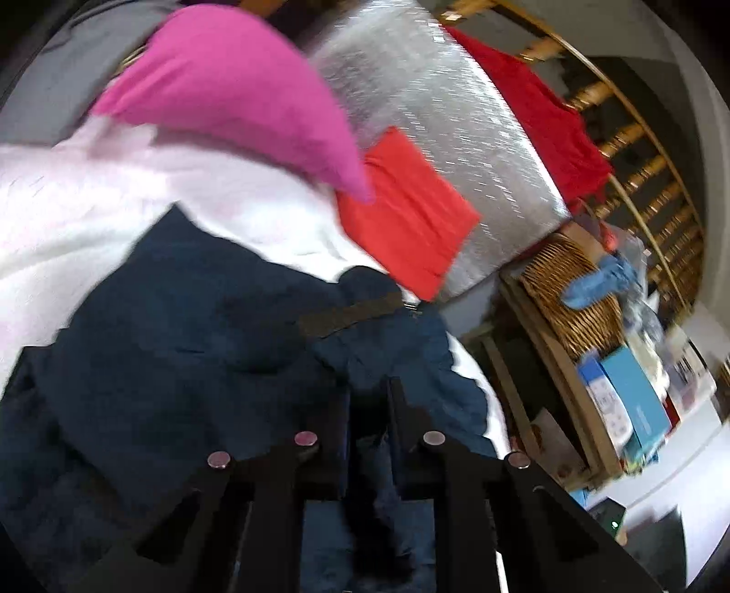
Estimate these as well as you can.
Distance of the spot at (550, 244) relative to the spot at (544, 237), in cm? -> 8 cm
Which object lies further away from the lens, the spot at (489, 200) or the spot at (494, 343)? -> the spot at (494, 343)
distance from the spot at (489, 200) to the spot at (494, 343), in cm? -> 59 cm
How far back from the lens is the spot at (551, 385), in cm? -> 85 cm
